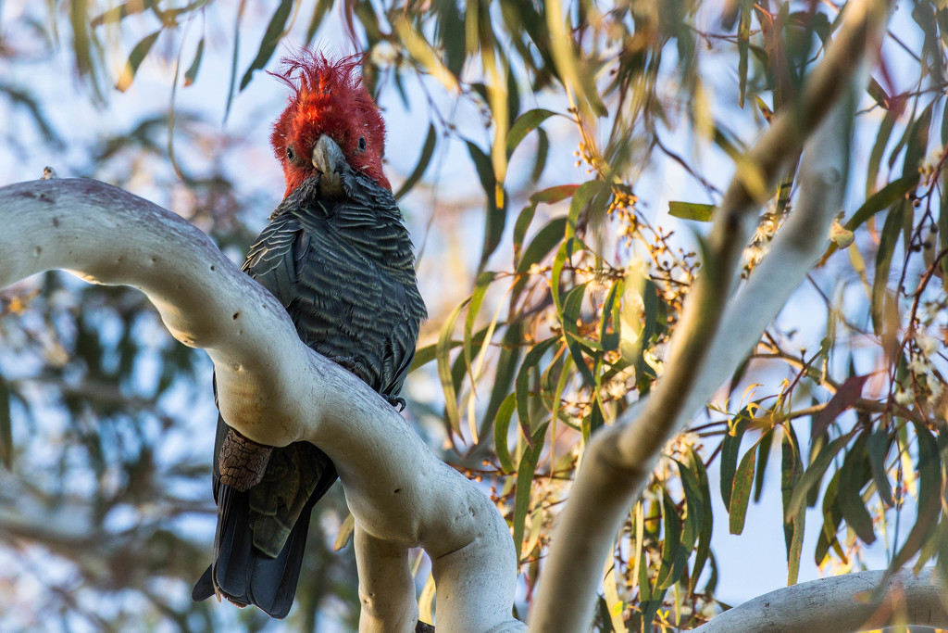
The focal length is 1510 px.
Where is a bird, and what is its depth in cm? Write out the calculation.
Position in the image: (329, 314)
Endpoints: (263, 608), (362, 57)
Size in pixels = sqrt((362 - 263)^2 + (608 - 57)^2) = 560 px
True size ≈ 35.2 cm
Distance from the camera = focal length * true size / size in pixels = 1510 * 35.2 / 560 = 94.9 cm
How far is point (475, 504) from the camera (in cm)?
82.9
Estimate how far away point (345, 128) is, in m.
1.015
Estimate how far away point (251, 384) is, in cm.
72.3
